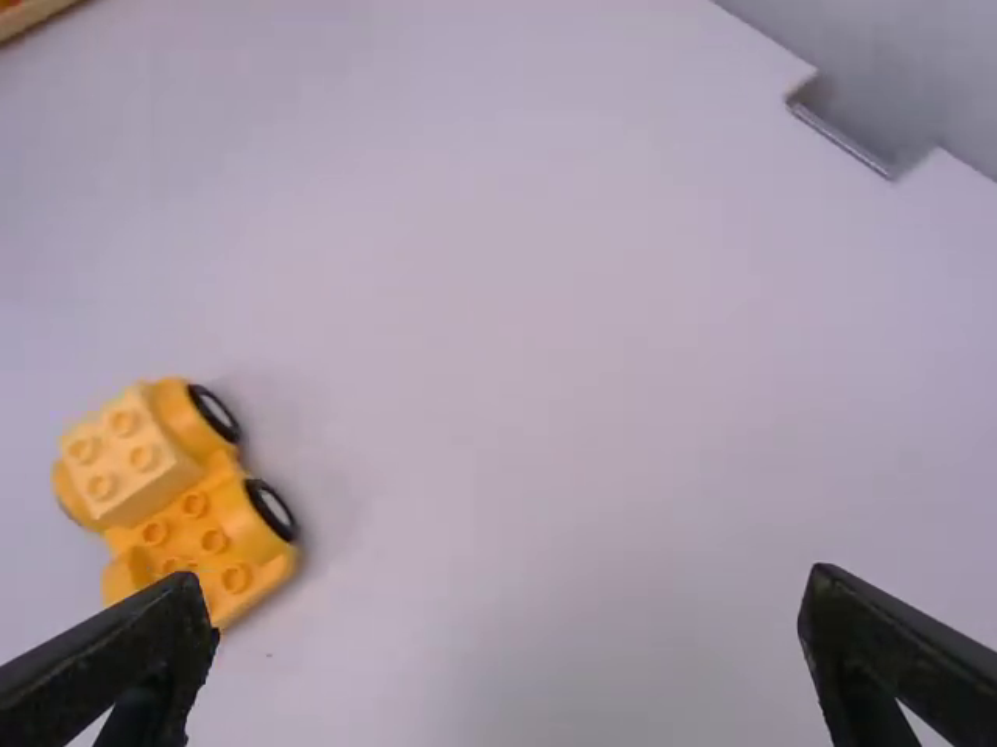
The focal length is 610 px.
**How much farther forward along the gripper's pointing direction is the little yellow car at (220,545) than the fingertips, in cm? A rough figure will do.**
Approximately 9 cm

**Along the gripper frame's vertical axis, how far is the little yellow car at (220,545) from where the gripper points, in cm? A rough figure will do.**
Down: 7 cm

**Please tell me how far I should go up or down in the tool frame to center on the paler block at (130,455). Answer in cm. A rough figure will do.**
Down: 4 cm

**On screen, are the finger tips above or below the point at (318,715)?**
Above

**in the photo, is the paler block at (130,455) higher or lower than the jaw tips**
Higher

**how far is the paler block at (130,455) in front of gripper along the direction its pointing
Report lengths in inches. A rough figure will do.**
Approximately 4 in

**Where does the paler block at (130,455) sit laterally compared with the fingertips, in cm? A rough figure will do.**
Left: 13 cm

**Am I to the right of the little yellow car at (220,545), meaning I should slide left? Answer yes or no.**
Yes

